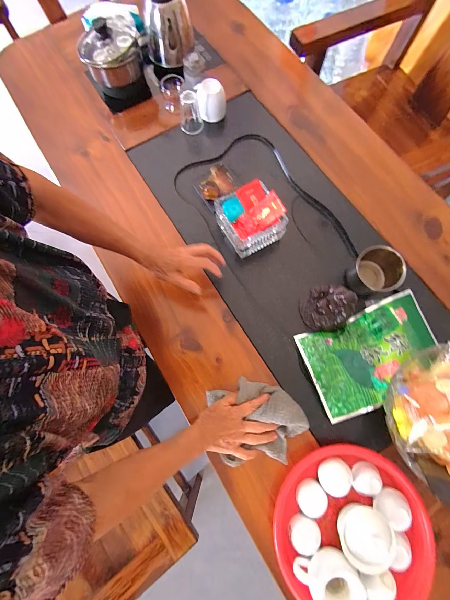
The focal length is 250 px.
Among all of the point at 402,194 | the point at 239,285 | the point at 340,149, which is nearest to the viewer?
the point at 239,285

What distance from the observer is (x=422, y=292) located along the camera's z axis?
22.25 inches

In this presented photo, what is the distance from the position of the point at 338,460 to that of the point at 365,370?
170mm

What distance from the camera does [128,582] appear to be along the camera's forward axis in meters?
0.671

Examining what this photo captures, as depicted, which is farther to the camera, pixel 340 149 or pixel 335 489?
pixel 340 149

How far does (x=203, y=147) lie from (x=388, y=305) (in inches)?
23.70

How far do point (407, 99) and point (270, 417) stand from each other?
146.3cm

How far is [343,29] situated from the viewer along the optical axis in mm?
919

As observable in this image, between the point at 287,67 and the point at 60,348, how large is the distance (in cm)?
97.1

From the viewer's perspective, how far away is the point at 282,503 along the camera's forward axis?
0.433 metres

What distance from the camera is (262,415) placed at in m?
0.457

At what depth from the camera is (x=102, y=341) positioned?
1.140 ft

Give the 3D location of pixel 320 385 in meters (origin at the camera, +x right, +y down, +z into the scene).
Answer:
(0.183, 0.166, 0.484)

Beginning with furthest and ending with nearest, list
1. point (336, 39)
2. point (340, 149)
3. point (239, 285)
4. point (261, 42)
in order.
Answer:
point (336, 39)
point (261, 42)
point (340, 149)
point (239, 285)

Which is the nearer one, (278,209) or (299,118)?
(278,209)

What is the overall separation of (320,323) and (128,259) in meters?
0.441

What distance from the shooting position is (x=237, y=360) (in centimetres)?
51.6

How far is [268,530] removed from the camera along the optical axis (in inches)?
16.56

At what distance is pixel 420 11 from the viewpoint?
3.454 feet

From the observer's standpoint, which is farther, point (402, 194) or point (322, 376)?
point (402, 194)

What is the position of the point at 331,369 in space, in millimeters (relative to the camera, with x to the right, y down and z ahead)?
(208, 136, 492)

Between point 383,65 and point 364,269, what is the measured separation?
1325 mm

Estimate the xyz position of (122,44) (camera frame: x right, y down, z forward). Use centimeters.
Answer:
(-26.5, -66.1, 66.4)
